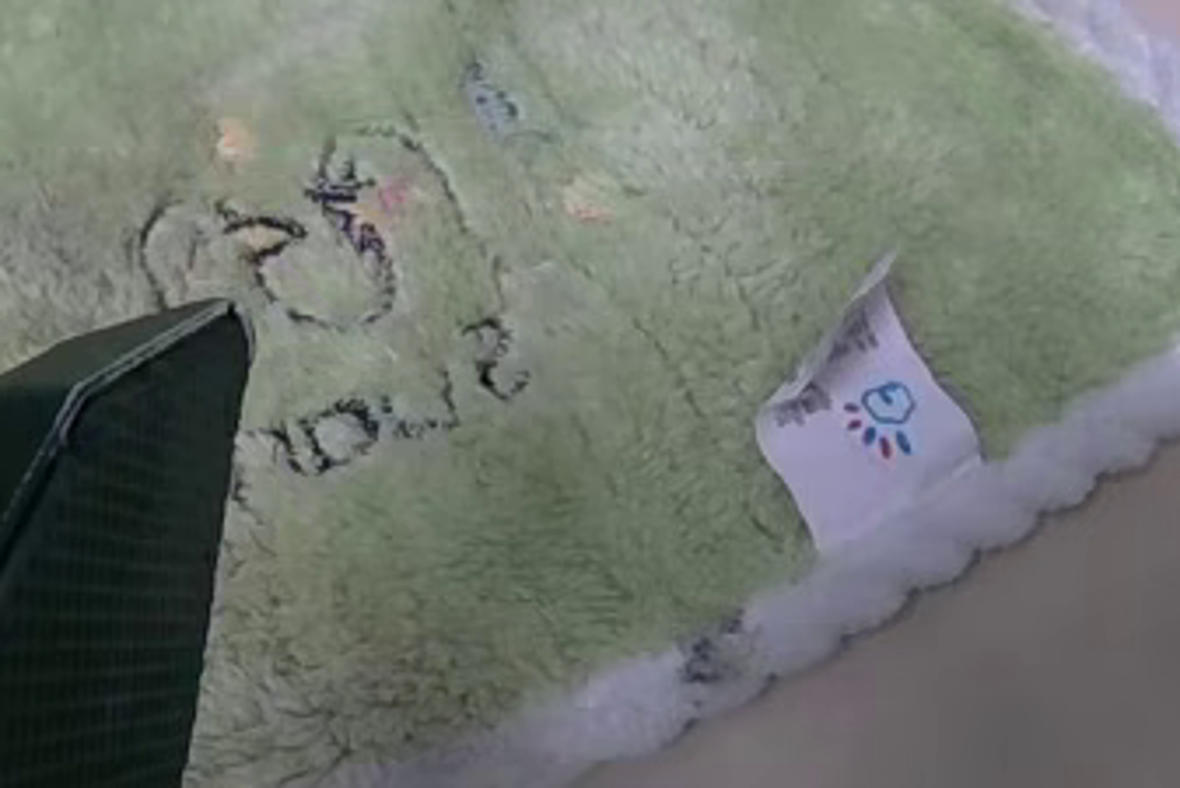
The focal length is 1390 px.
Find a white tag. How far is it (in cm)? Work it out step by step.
Position in the image: (866, 429)
Opposite edges: (820, 343), (909, 502)
Apparent span = sqrt((909 - 820)**2 + (502 - 343)**2) = 182 px
True span ~ 2.1 cm
Distance from the camera = focal length * true span / apparent span = 1390 * 2.1 / 182 = 16.0 cm
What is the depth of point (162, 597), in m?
0.083
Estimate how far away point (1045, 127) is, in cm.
18.6
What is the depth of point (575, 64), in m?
0.186
